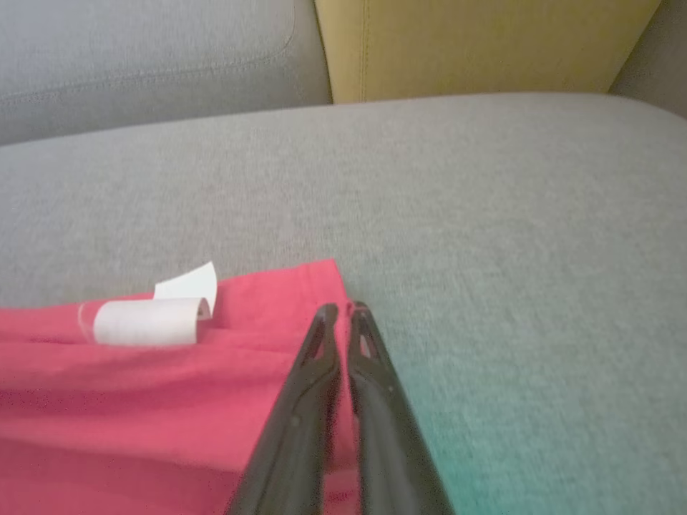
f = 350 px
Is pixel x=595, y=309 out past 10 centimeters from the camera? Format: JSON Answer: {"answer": true}
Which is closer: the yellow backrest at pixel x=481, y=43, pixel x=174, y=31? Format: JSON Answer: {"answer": "yellow backrest at pixel x=481, y=43"}
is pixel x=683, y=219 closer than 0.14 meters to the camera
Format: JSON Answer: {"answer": false}
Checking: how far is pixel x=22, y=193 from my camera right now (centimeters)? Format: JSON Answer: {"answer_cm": 20.8}
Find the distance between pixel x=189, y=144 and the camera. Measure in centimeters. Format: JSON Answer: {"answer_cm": 23.6}
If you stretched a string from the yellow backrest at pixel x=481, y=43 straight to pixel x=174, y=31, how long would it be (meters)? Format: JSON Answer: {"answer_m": 0.311}
